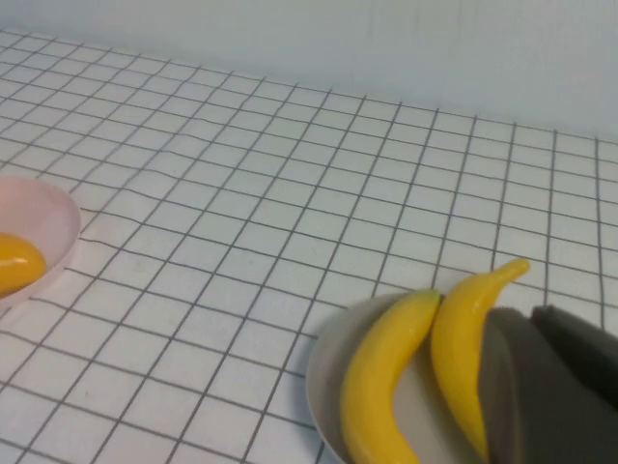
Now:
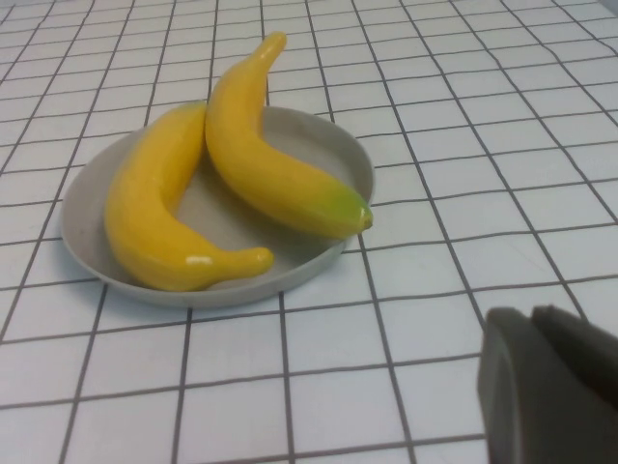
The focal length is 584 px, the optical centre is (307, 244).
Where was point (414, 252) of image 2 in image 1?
out of view
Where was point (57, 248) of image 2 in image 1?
[294, 385]
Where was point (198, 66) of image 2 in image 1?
[436, 220]
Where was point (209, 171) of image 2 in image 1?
[423, 355]
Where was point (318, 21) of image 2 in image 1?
[556, 203]
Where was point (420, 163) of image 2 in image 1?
hidden
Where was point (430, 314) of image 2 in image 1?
out of view
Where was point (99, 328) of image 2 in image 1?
out of view
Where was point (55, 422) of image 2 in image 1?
out of view
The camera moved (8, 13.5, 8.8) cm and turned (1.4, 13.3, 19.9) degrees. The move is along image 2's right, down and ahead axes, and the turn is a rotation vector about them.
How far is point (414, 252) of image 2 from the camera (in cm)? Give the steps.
Same point in image 1: out of view, so can't triangulate
Depth: about 33.6 cm
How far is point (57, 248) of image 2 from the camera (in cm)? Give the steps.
Same point in image 1: (294, 385)
Lens distortion: small
Corrected for the turn = (294, 385) rotated by (-1.4, -13.3, -19.9) degrees = (211, 423)
Parallax in y = 423 - 248 = 175 px
Pixels from centre = 423 - 244 = 179 px
Depth = (focal length * move down - pixels from centre * move ahead) / parallax = (584 * 13.5 - 179 * 8.8) / 175 = (7884 - 1575.2) / 175 = 6308.8 / 175 = 36.1 cm
